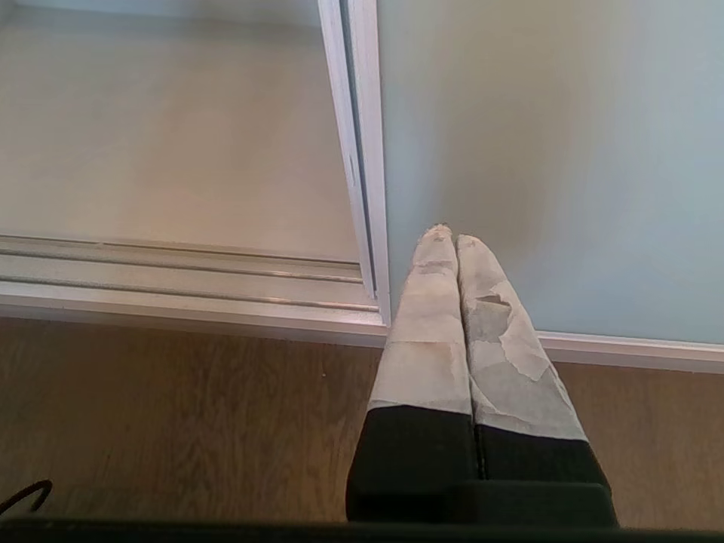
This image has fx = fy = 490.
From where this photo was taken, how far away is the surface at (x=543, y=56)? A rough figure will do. 26 centimetres.
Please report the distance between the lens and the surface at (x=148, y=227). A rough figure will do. That's 76 centimetres.
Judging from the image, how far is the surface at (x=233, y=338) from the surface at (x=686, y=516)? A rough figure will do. About 68 centimetres.
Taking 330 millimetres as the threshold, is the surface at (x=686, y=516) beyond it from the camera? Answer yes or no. Yes
